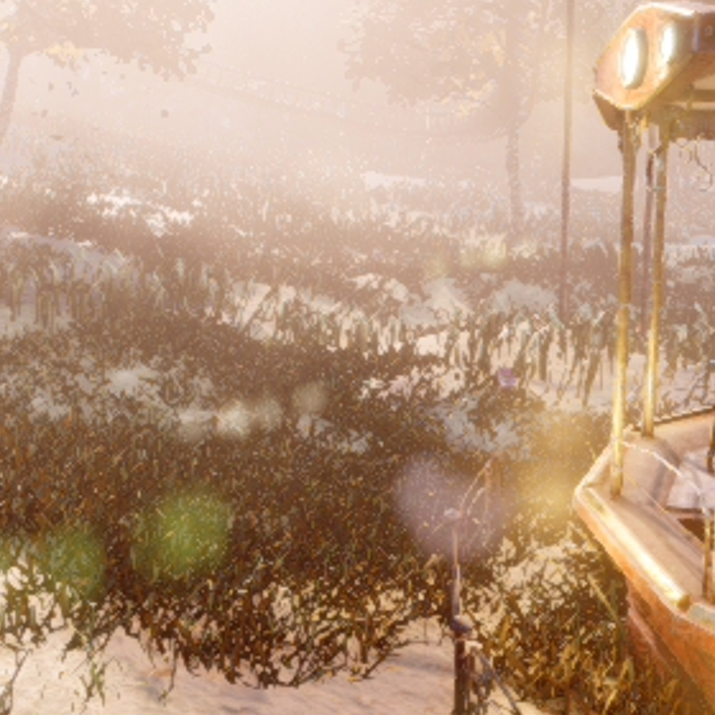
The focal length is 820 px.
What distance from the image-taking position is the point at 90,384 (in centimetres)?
1285

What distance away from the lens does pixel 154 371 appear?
14.2 metres

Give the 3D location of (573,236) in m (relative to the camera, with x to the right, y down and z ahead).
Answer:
(13.21, -7.49, 49.20)

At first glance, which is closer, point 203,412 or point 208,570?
point 208,570

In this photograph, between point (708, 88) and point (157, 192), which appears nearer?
point (708, 88)

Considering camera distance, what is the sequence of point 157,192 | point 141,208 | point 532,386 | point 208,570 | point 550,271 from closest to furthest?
point 208,570 < point 532,386 < point 550,271 < point 141,208 < point 157,192

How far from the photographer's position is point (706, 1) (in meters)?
20.7

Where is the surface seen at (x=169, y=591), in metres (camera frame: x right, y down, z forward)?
(-1.39, 1.73, 6.23)

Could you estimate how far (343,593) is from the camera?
7575 millimetres

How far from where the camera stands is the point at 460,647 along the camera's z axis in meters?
5.85

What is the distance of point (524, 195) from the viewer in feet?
228

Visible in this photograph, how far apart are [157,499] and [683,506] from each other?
4890mm

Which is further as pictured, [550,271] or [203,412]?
[550,271]

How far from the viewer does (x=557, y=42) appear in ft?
113

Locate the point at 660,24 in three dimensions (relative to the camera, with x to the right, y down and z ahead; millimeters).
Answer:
(1932, -2131, 5061)

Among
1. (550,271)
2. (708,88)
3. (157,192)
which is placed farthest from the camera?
(157,192)

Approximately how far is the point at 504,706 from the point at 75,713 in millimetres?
3145

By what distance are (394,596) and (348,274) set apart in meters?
19.0

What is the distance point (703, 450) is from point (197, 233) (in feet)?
77.8

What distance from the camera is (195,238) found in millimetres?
28841

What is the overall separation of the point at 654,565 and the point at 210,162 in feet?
168

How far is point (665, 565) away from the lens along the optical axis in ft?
18.3

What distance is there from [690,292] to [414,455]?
2268 centimetres
